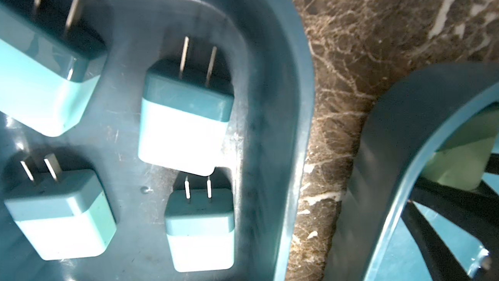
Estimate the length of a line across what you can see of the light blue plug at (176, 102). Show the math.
Actual size: about 4.0 cm
Edge pixels: (143, 94), (230, 115)
Size in pixels = sqrt((230 - 143)^2 + (115 - 94)^2) = 89 px
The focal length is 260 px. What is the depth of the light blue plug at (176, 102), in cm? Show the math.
Depth = focal length * actual size / size in pixels = 260 * 4.0 / 89 = 11.7 cm
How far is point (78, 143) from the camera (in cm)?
15.2
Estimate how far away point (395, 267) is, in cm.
22.0
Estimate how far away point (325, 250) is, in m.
0.21
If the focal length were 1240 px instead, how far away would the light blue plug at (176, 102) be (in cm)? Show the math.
Depth = focal length * actual size / size in pixels = 1240 * 4.0 / 89 = 55.7 cm
